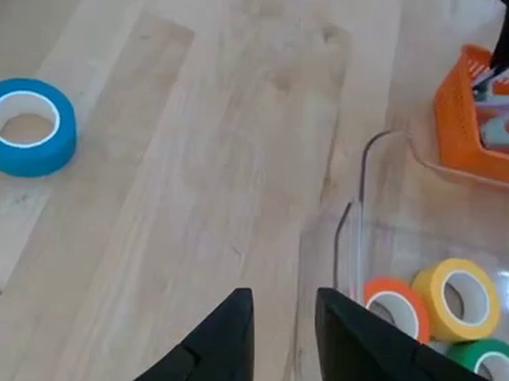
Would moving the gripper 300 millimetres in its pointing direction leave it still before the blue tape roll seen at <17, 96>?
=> no
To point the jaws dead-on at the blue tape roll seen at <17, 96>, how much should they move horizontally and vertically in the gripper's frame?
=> In its own frame, the gripper should go toward the blue tape roll seen at <17, 96> by 159 millimetres to the left and 37 millimetres up.
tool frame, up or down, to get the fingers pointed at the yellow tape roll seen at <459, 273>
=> In the gripper frame, the vertical direction toward the yellow tape roll seen at <459, 273> is down.
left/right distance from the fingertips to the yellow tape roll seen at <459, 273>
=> Seen from the wrist camera, the yellow tape roll seen at <459, 273> is offset from the fingertips by 155 millimetres to the right.
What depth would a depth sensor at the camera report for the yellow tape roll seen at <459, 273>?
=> The scene depth at the yellow tape roll seen at <459, 273> is 337 millimetres.
